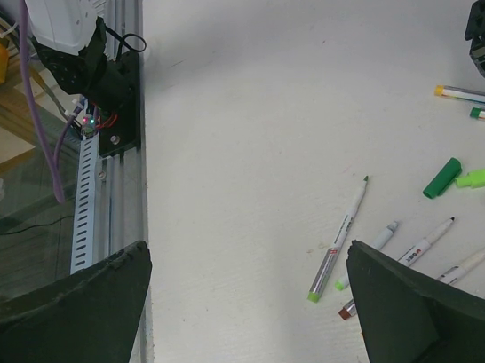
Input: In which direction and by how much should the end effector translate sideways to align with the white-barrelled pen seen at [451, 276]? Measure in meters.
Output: Right: 0.165 meters
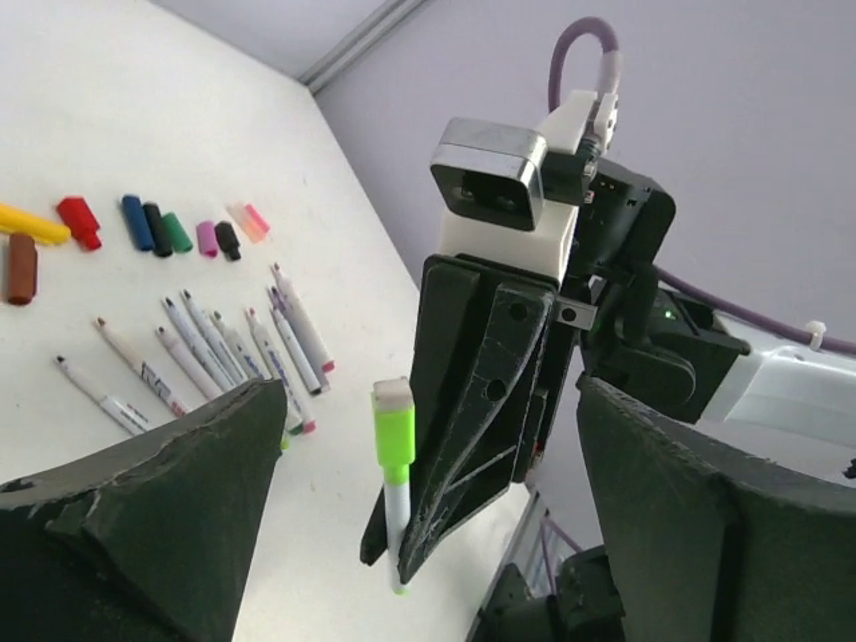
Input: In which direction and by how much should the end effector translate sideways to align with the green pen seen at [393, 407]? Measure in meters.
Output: Left: 0.011 meters
